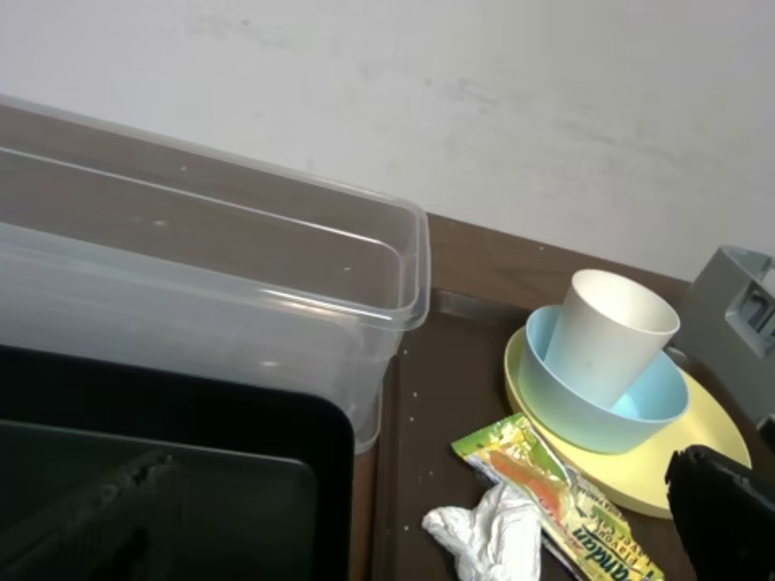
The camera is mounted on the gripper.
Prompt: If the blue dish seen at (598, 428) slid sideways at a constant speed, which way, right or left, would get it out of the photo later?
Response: left

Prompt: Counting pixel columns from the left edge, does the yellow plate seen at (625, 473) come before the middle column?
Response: no

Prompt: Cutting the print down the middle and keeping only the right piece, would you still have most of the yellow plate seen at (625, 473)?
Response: yes

